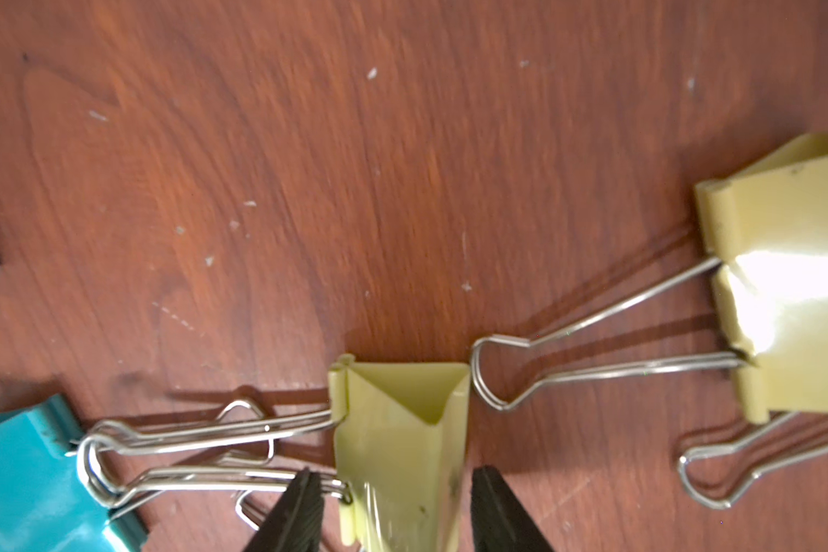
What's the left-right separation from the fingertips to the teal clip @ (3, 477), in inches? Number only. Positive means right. -4.1
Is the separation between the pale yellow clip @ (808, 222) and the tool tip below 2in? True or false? false
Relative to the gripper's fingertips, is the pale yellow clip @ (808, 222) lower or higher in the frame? higher
